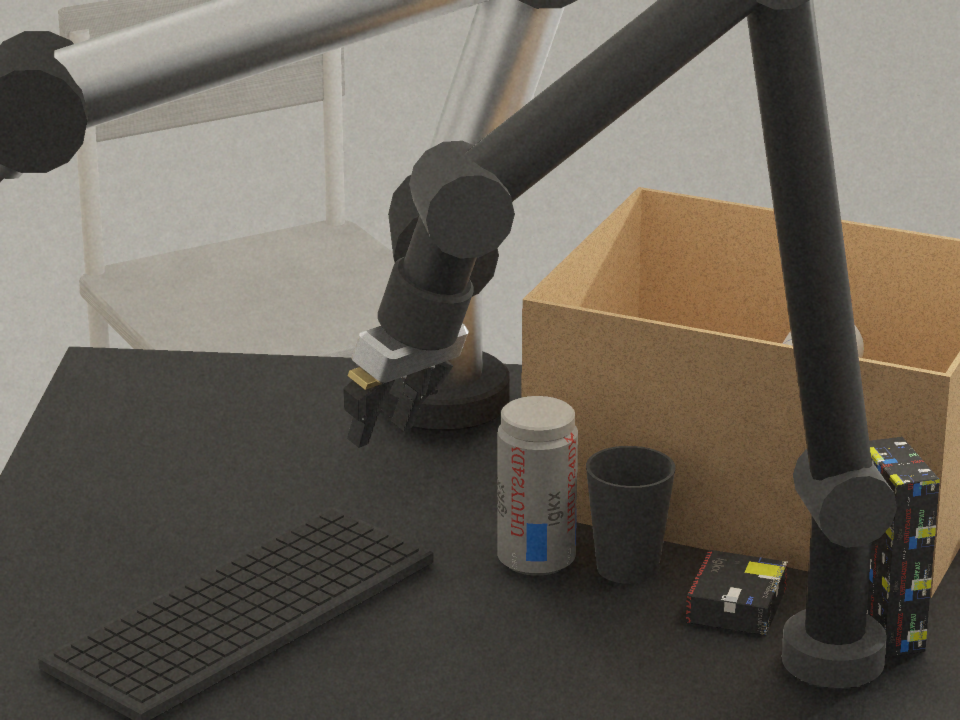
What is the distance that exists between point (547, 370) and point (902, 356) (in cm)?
39.7

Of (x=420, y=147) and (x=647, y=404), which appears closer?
(x=647, y=404)

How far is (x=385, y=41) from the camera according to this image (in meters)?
6.151

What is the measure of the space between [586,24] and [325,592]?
4.006m

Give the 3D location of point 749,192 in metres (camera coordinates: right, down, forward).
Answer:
(0.532, -0.331, 5.329)

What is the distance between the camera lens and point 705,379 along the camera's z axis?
2.424m

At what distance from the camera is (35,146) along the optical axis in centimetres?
250.7

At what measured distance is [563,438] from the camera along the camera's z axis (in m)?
2.402

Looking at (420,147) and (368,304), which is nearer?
(368,304)

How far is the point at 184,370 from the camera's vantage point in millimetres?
2839

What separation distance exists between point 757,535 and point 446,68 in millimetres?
3625

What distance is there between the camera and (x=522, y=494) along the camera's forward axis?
2414 mm

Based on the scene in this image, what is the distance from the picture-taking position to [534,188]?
5348mm

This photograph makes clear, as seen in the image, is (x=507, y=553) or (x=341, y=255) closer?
(x=507, y=553)

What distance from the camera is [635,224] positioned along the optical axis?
106.71 inches

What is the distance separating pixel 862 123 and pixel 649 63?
12.291 ft

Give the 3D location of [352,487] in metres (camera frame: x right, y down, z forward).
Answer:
(-0.123, 0.123, 2.606)
